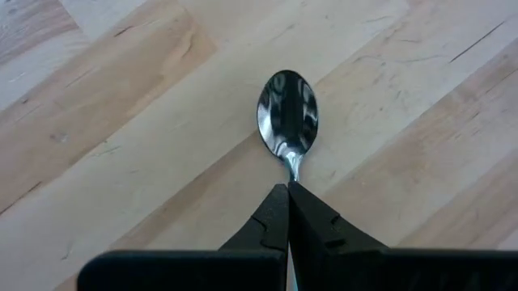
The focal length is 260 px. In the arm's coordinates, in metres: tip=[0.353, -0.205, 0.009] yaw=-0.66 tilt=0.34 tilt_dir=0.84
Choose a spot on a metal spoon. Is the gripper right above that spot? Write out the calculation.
Metal spoon: at (286, 104)
Spot straight below the gripper: (281, 187)
Gap right in the image ≈ 0.002 m
Gap up in the image ≈ 0.038 m
Image right, in the arm's axes = (cos(yaw), sin(yaw)) = (cos(-0.66), sin(-0.66)) = (0.790, -0.613)
Image up, in the arm's axes = (-sin(yaw), cos(yaw)) = (0.613, 0.790)
Move = gap right · image right + gap up · image up = 0.002 · (0.790, -0.613) + 0.038 · (0.613, 0.790) = (0.025, 0.029) m
New position = tip + move = (0.353, -0.205) + (0.025, 0.029) = (0.378, -0.176) m
Distance to move = √(0.025² + 0.029²) = 0.038 m
Lined up (within 0.02 m)? 0.038 ≥ 0.02, so no
